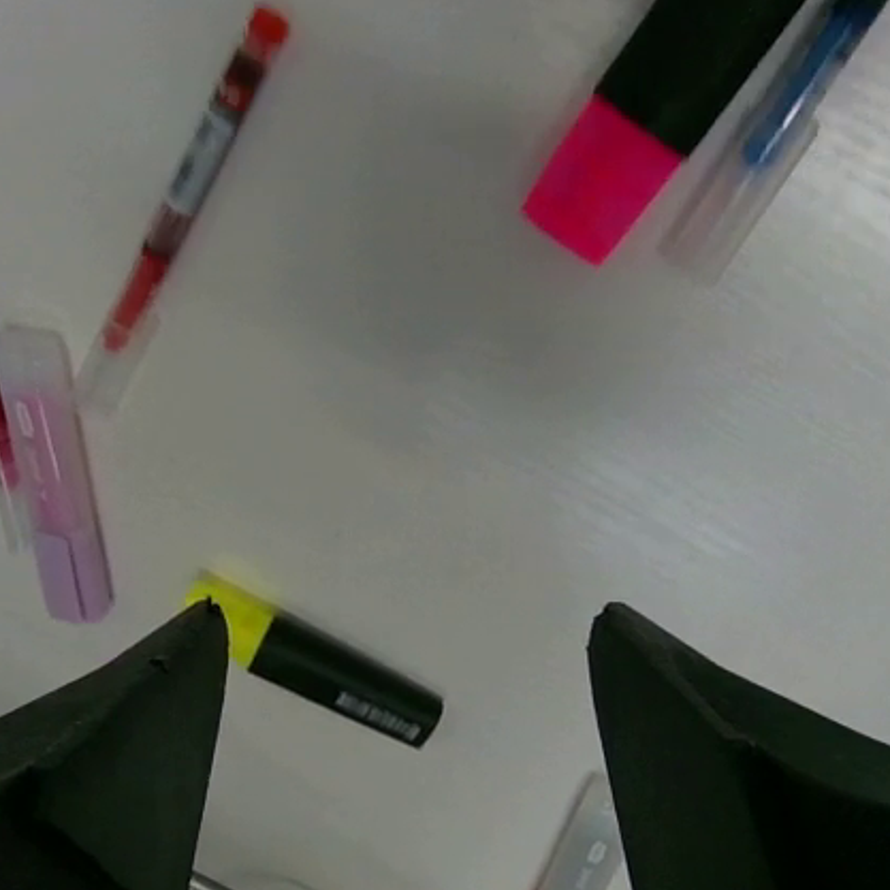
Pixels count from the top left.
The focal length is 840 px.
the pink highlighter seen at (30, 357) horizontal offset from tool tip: left 12.6 centimeters
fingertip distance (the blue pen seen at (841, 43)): 15.5 centimeters
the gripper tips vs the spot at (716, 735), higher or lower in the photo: higher
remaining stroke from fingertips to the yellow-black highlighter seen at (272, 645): 8.1 centimeters
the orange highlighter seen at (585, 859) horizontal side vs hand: right
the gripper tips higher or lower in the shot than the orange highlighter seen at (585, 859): higher
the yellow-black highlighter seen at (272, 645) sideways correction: left 5.2 centimeters
